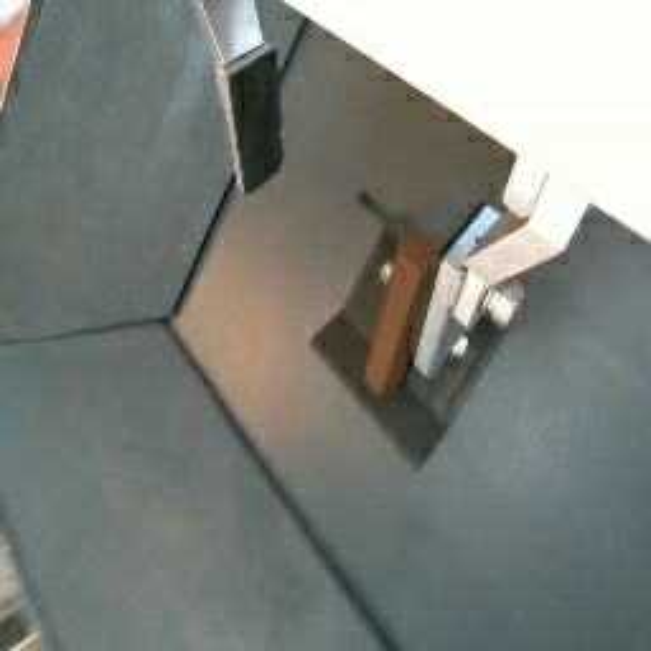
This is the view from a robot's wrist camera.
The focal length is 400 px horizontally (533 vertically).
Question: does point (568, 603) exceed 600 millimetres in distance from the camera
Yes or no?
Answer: No.

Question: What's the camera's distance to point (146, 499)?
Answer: Roughly 37.9 centimetres.

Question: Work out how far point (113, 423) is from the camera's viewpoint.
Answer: Roughly 41.2 centimetres.

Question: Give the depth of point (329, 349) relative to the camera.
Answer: Roughly 34.0 centimetres.

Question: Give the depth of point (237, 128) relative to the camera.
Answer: Roughly 14.6 centimetres.

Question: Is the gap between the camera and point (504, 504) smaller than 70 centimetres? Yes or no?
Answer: Yes.

